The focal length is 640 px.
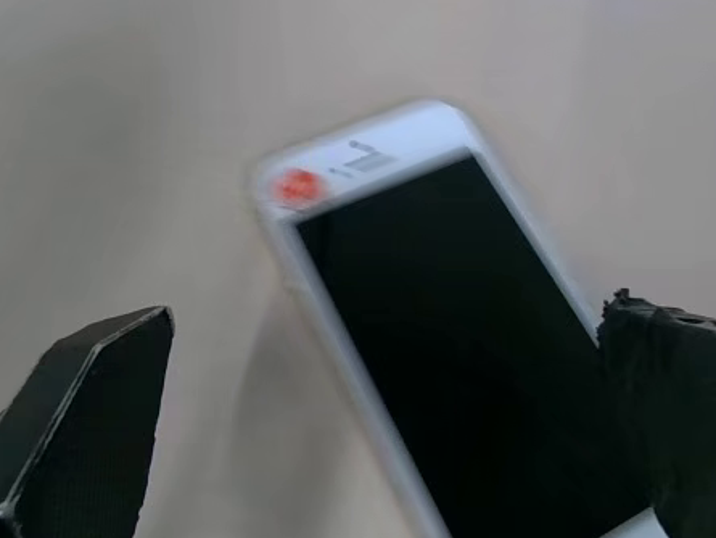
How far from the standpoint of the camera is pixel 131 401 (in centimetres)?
8.0

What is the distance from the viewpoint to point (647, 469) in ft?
0.288

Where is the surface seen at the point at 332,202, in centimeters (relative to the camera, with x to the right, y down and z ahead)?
(-0.6, -1.5, 14.4)

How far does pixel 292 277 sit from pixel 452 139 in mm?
52

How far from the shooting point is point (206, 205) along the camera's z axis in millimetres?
138

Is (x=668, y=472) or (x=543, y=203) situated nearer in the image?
(x=668, y=472)

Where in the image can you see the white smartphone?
[462,358]

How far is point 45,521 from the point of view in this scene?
6.0 centimetres

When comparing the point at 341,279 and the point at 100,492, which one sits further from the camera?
the point at 341,279

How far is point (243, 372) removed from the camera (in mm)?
124

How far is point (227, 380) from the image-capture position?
122 mm

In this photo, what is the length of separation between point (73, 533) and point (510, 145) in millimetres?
124

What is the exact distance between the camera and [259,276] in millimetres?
133

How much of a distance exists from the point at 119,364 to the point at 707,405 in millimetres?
70

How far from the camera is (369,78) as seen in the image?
0.157 m

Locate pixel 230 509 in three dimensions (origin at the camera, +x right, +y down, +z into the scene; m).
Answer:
(-0.023, 0.043, 0.111)

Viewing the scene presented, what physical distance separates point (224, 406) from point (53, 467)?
5.9cm
